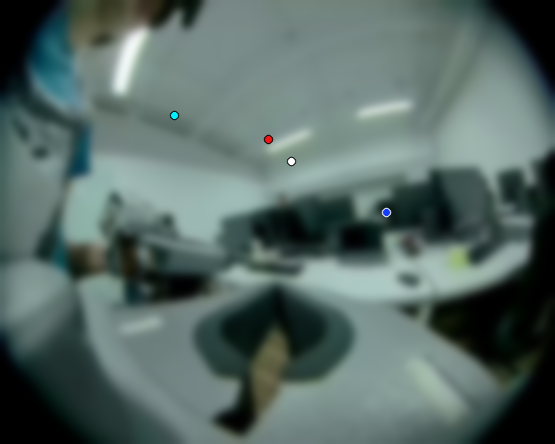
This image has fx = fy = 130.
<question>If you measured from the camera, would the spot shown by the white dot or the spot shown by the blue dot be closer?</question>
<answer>the spot shown by the blue dot</answer>
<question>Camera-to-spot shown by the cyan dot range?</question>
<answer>6.2 feet</answer>
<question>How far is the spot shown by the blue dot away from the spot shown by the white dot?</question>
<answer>9.9 feet</answer>
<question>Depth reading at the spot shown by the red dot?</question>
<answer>10.6 feet</answer>
